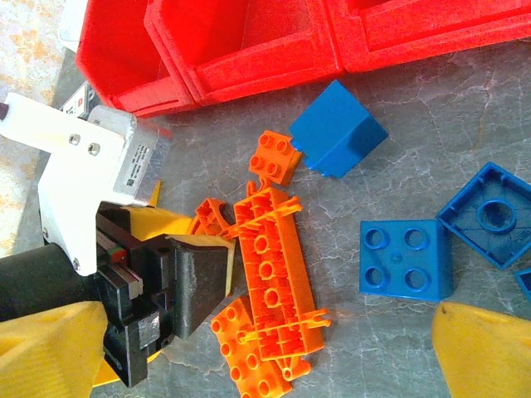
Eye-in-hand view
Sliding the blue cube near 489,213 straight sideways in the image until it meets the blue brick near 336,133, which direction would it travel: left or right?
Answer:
left
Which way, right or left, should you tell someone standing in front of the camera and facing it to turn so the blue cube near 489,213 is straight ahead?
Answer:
left
